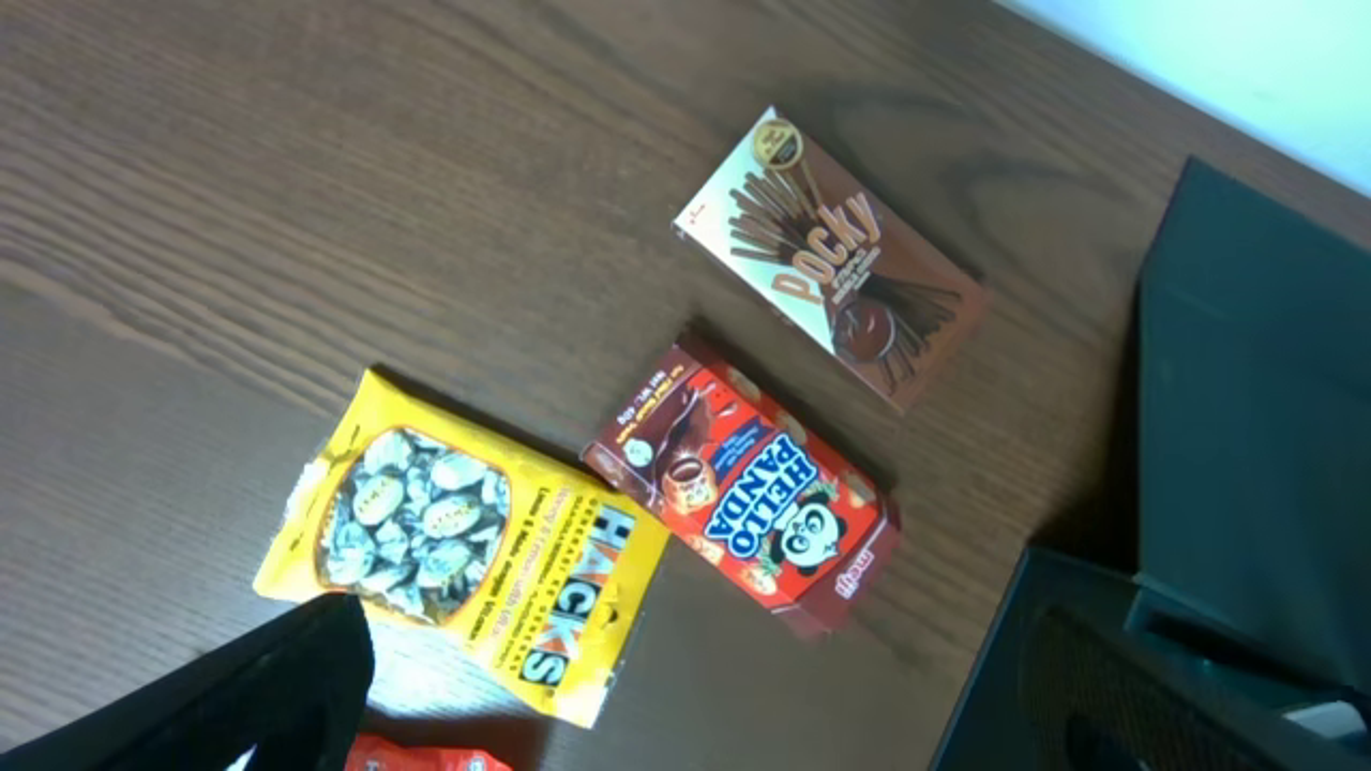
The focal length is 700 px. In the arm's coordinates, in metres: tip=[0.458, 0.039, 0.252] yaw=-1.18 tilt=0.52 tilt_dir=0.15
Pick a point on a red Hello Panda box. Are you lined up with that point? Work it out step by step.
Red Hello Panda box: at (737, 493)
Where the gripper would land: (622, 484)
Error right in the image ≈ 0.052 m
Error up in the image ≈ -0.004 m
Image right, in the arm's axes = (cos(yaw), sin(yaw)) = (cos(-1.18), sin(-1.18)) = (0.381, -0.925)
Image up, in the arm's axes = (-sin(yaw), cos(yaw)) = (0.925, 0.381)
Move = error right × image right + error up × image up = 0.052 × (0.381, -0.925) + (-0.004) × (0.925, 0.381) = (0.016, -0.050) m
Goal = tip + move = (0.458, 0.039) + (0.016, -0.050) = (0.474, -0.011) m
Distance to move = √(0.016² + (-0.050)²) = 0.052 m
Lined up (within 0.02 m)? 0.052 ≥ 0.02, so no
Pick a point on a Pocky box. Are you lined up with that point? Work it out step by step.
Pocky box: at (832, 255)
Where the gripper would land: (622, 484)
Error right in the image ≈ 0.100 m
Error up in the image ≈ 0.110 m
Image right, in the arm's axes = (cos(yaw), sin(yaw)) = (cos(-1.18), sin(-1.18)) = (0.381, -0.925)
Image up, in the arm's axes = (-sin(yaw), cos(yaw)) = (0.925, 0.381)
Move = error right × image right + error up × image up = 0.100 × (0.381, -0.925) + 0.110 × (0.925, 0.381) = (0.140, -0.051) m
Goal = tip + move = (0.458, 0.039) + (0.140, -0.051) = (0.598, -0.012) m
Distance to move = √(0.140² + (-0.051)²) = 0.149 m
Lined up (within 0.02 m)? 0.149 ≥ 0.02, so no
